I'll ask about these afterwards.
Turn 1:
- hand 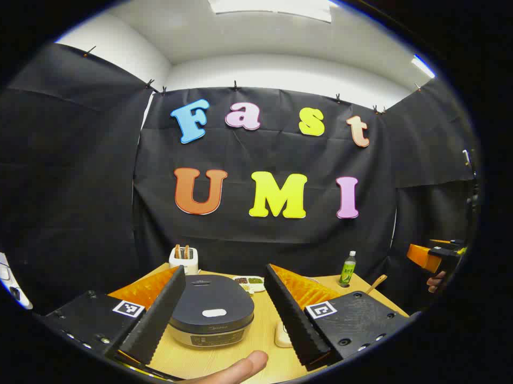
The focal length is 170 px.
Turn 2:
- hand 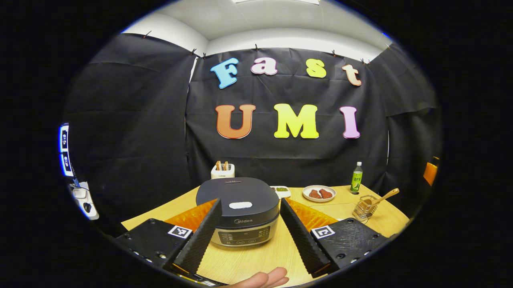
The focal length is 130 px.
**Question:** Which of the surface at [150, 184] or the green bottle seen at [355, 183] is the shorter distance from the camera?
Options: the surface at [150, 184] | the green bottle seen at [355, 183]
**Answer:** the green bottle seen at [355, 183]

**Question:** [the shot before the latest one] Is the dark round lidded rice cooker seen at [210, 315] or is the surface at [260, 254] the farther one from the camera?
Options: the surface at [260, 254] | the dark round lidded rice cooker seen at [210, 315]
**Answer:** the surface at [260, 254]

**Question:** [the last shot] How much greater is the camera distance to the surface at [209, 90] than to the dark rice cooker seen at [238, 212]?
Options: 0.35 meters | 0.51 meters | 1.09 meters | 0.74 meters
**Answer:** 0.74 meters

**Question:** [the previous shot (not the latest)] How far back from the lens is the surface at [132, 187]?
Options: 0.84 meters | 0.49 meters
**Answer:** 0.84 meters

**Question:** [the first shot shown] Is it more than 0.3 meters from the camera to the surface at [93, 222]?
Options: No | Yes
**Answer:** Yes

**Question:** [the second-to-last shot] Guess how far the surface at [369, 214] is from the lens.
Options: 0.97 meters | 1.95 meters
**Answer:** 0.97 meters

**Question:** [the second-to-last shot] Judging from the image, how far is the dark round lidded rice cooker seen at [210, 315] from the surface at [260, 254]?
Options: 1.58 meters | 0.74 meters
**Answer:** 0.74 meters

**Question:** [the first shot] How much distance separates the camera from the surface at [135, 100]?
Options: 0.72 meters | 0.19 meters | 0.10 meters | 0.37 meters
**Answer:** 0.72 meters

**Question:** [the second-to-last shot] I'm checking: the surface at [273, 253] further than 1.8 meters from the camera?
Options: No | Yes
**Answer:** No

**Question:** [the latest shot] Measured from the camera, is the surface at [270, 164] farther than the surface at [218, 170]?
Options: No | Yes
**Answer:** Yes

